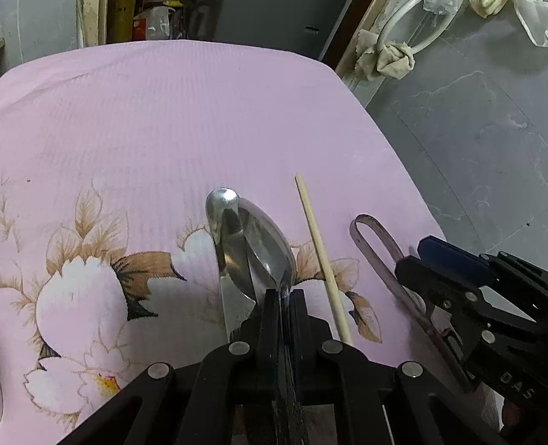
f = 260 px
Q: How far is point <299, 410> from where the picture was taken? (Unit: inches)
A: Roughly 3.6 in.
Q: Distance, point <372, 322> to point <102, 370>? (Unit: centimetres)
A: It comes to 13.9 cm.
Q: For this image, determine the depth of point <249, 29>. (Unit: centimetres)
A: Close to 76.4 cm.
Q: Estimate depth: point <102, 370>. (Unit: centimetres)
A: Roughly 7.8 cm from the viewpoint.
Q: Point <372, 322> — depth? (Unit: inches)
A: Around 5.2 in.
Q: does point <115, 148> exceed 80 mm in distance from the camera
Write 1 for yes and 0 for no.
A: 1
